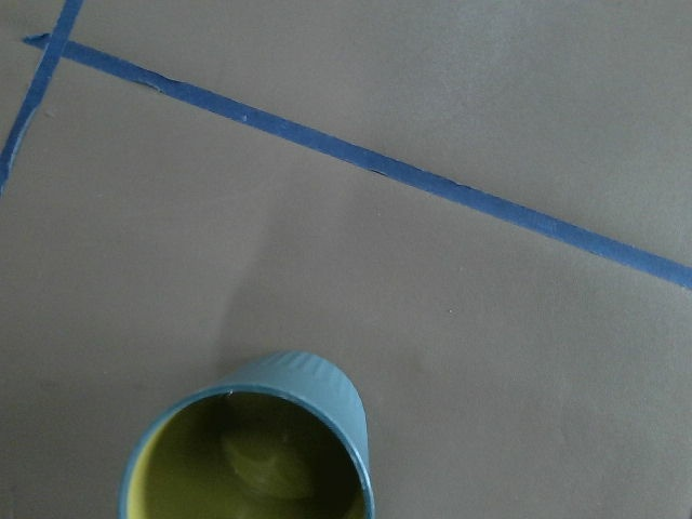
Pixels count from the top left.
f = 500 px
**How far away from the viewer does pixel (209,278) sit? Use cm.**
26.2 cm.

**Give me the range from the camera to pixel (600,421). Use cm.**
25.2 cm.

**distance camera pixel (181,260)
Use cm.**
26.3 cm.

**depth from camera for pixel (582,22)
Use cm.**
25.9 cm.

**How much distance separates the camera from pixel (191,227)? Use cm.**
26.4 cm.

